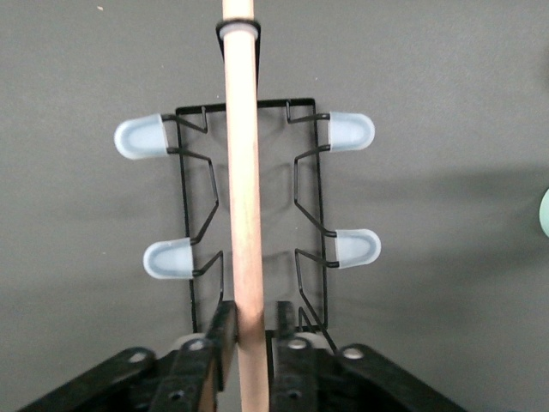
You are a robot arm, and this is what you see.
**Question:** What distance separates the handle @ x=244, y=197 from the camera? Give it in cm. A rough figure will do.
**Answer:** 15 centimetres

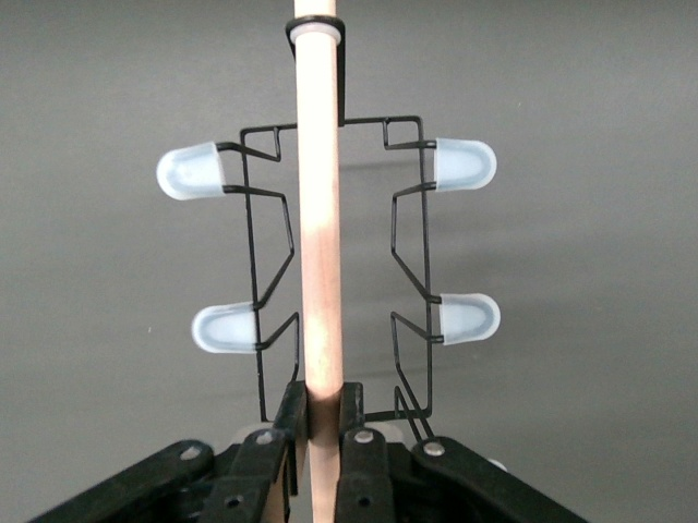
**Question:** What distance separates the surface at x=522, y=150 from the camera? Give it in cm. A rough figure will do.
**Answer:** 47 centimetres

